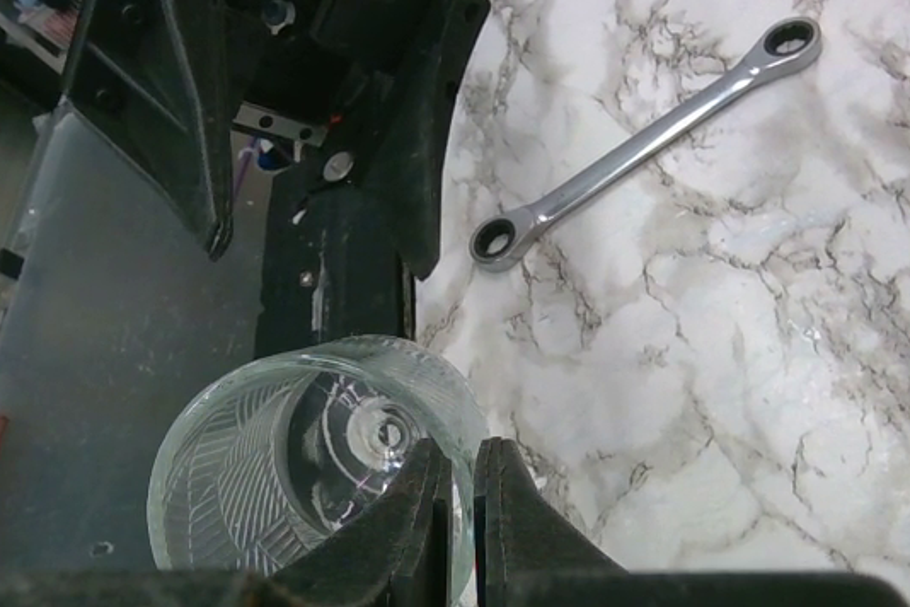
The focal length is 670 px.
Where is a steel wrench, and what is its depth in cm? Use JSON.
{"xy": [789, 48], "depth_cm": 37.9}
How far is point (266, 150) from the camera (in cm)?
60.5
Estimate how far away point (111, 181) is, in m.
0.736
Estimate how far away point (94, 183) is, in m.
0.758
